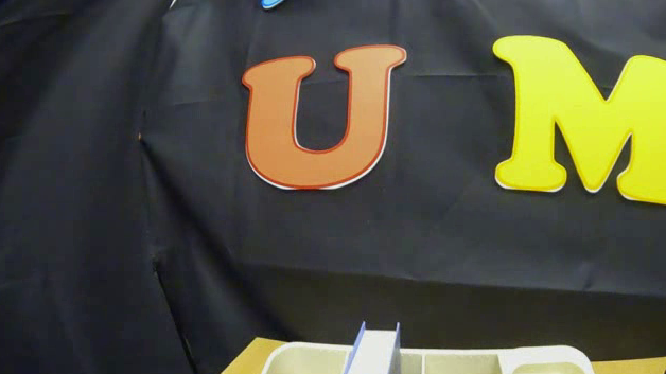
Query: Depth reading at pixel (605, 180)?
[A] 700 millimetres
[B] 2278 millimetres
[C] 388 millimetres
[D] 1263 millimetres
Result: C
Query: Depth reading at the cream bookshelf near (539, 371)?
[A] 489 millimetres
[B] 334 millimetres
[C] 229 millimetres
[D] 156 millimetres
Result: C
Query: Depth reading at pixel (115, 248)?
[A] 594 millimetres
[B] 4230 millimetres
[C] 1142 millimetres
[D] 2198 millimetres
Result: A
Query: Depth reading at pixel (147, 304)?
[A] 1249 millimetres
[B] 161 millimetres
[C] 631 millimetres
[D] 319 millimetres
Result: C
Query: Depth reading at pixel (284, 132)?
[A] 1178 millimetres
[B] 818 millimetres
[C] 1696 millimetres
[D] 568 millimetres
Result: D
Query: Depth reading at pixel (243, 310)?
[A] 640 millimetres
[B] 336 millimetres
Result: A
Query: does pixel (627, 269) sit further than 200 millimetres away from the lens
[A] Yes
[B] No
Result: A
Query: What's the 3D distance pixel (115, 248) to the cream bookshelf near (539, 371)?
[A] 384 millimetres
[B] 540 millimetres
[C] 761 millimetres
Result: C
